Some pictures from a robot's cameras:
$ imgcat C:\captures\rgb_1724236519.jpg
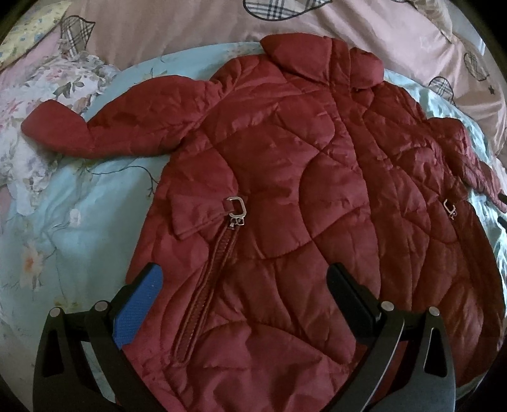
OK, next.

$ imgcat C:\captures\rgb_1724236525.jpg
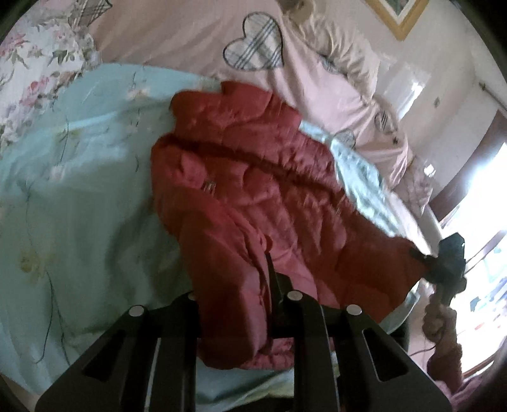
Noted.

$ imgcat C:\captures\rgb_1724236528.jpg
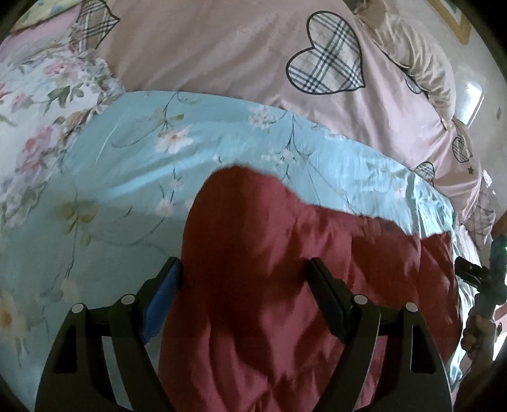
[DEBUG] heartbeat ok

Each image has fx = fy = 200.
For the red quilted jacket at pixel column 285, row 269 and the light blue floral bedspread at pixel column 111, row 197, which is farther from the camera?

The light blue floral bedspread is deeper.

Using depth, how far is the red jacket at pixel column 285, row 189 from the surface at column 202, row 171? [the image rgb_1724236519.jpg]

About 8.8 cm, straight-line.

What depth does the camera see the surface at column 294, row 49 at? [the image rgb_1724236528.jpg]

About 27.9 cm.

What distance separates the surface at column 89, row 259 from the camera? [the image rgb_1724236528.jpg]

Looks like 17.7 cm.

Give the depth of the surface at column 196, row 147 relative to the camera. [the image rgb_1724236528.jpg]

Somewhere near 31.9 cm.

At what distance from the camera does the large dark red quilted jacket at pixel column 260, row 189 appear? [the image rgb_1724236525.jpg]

It's about 33.0 cm away.

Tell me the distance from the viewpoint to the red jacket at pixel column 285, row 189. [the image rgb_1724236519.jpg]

Looks like 18.7 cm.

